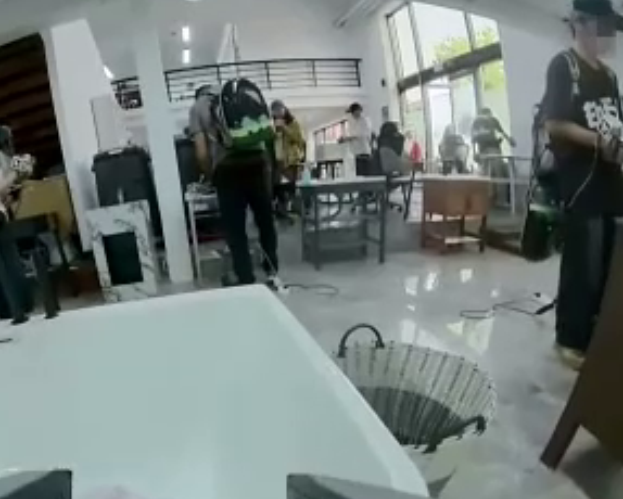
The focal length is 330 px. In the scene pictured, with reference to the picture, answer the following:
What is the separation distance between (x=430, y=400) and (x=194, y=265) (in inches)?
99.68

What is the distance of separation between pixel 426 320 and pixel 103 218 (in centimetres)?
232.2

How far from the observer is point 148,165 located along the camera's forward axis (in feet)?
9.58

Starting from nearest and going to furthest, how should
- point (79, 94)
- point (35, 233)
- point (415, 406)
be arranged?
point (415, 406), point (35, 233), point (79, 94)

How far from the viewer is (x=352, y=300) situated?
7.770 feet

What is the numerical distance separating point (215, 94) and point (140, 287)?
59.89 inches

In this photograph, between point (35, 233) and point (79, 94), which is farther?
point (79, 94)

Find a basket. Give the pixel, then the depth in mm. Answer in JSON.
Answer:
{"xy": [426, 387], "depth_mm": 872}

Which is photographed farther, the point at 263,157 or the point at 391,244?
the point at 391,244

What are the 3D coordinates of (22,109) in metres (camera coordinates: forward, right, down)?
(2.818, -3.161, -1.899)

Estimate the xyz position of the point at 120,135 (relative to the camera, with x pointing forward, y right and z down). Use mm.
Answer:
(3618, -2247, -1547)

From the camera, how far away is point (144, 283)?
231.1 cm

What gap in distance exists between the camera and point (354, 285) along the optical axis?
2.69m

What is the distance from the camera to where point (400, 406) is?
0.90m

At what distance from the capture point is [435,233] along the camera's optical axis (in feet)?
12.26

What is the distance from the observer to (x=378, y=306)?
2260 millimetres

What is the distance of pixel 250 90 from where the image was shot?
1.97 meters

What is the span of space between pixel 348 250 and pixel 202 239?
58.43 inches
